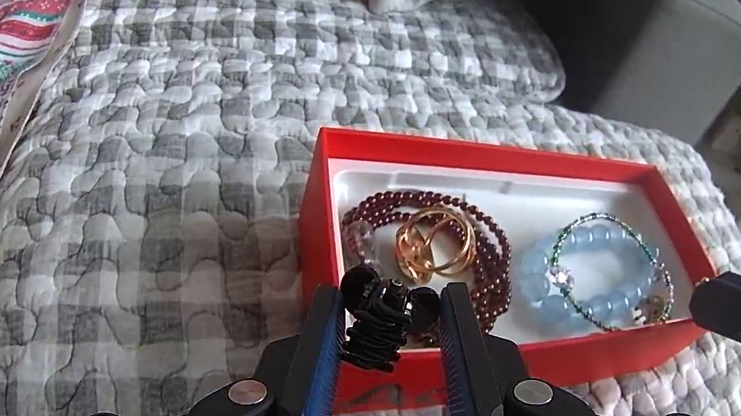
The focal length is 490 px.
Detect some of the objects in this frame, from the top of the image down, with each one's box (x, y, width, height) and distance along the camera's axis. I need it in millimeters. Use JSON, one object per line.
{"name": "red box", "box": [299, 128, 417, 284], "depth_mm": 193}
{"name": "gold ring", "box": [395, 205, 81, 79], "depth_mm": 174}
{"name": "light blue bead bracelet", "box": [511, 212, 163, 122], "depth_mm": 192}

